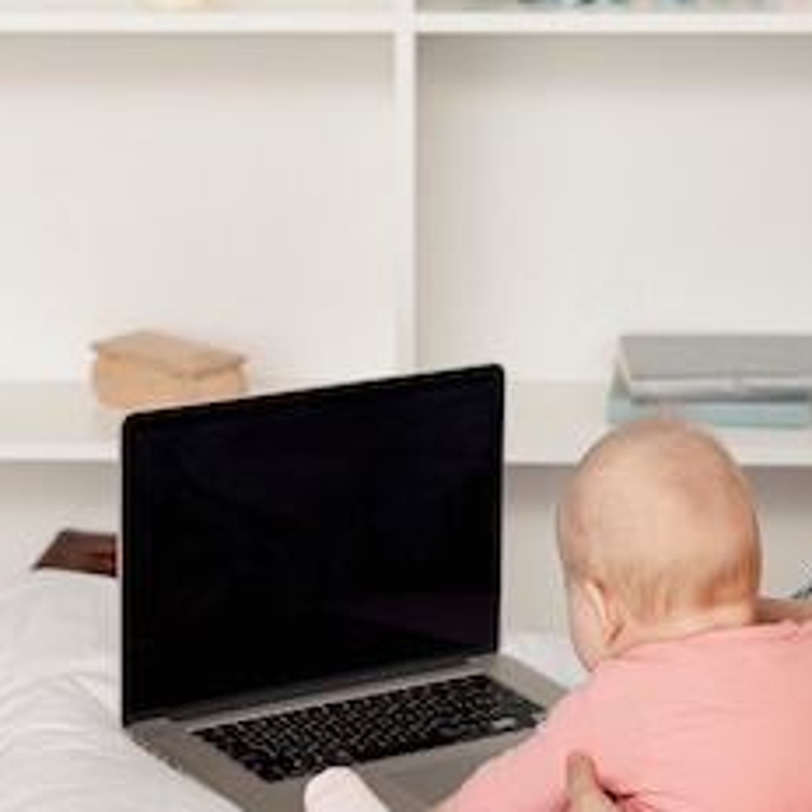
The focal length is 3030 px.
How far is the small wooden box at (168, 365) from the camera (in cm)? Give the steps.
Edge pixels: (89, 375), (245, 360)
Physical span ≈ 16.3 cm
Apparent span = sqrt((245 - 89)^2 + (375 - 360)^2) = 157 px
Distance from the camera = focal length * physical span / apparent span = 3030 * 16.3 / 157 = 314.6 cm
